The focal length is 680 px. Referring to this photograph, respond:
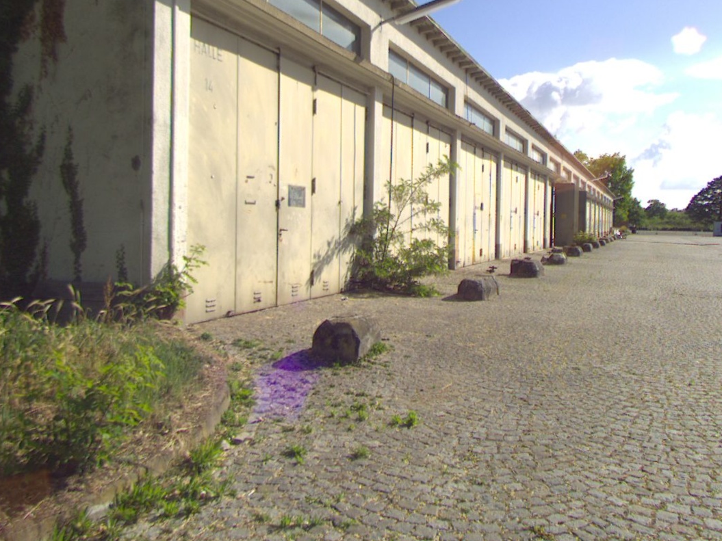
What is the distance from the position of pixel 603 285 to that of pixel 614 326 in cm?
633

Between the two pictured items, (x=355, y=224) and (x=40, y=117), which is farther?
(x=355, y=224)

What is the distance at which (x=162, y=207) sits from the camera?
735 centimetres

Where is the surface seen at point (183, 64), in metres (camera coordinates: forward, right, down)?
(7.53, -1.98, -2.22)

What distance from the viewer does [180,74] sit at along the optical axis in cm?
747

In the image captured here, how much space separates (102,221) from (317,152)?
13.9 ft

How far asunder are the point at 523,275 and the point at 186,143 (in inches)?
436

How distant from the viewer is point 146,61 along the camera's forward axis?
7116 millimetres

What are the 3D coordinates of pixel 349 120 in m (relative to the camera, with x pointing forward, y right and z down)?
(12.02, -0.20, -2.59)

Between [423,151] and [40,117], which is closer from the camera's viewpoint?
[40,117]

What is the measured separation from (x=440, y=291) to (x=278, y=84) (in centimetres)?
462

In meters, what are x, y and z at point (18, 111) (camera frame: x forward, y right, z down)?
(7.77, -3.91, -1.76)

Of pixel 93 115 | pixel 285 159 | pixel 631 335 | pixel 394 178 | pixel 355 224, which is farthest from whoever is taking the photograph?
pixel 394 178

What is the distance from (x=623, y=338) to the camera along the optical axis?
812 cm

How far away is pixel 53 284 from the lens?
24.9 feet

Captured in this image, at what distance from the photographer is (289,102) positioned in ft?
32.8

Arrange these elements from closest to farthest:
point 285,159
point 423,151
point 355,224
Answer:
1. point 285,159
2. point 355,224
3. point 423,151

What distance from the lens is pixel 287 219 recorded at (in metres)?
10.1

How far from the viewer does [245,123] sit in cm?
894

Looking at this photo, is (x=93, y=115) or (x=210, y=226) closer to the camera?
(x=93, y=115)

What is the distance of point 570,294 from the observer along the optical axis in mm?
12754

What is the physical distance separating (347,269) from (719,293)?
809cm

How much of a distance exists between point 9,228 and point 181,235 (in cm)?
212
